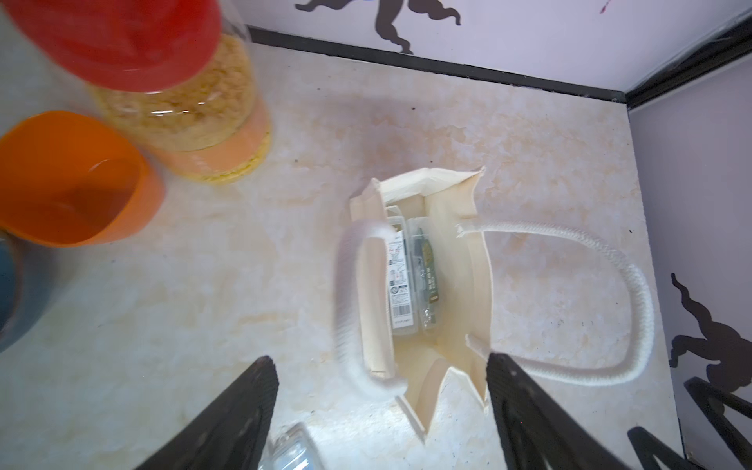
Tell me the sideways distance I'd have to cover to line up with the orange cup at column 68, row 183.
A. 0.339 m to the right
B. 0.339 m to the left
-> B.
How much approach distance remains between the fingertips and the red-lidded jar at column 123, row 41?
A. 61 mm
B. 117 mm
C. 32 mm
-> B.
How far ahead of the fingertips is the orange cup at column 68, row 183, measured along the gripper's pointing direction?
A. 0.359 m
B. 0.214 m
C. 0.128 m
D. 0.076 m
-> B.
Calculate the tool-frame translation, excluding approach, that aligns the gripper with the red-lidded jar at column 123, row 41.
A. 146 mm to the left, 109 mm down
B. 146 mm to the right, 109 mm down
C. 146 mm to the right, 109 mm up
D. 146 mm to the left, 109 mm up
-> D.
